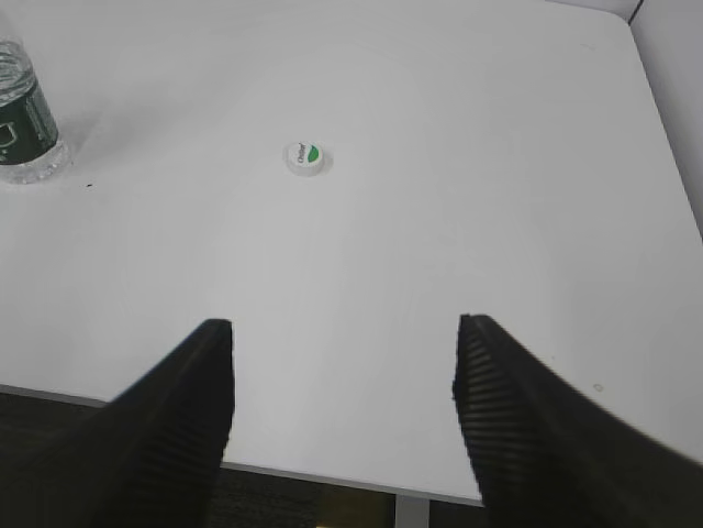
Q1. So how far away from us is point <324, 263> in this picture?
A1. around 404 millimeters

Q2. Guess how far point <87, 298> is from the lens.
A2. around 366 millimeters

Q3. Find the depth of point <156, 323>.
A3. around 361 millimeters

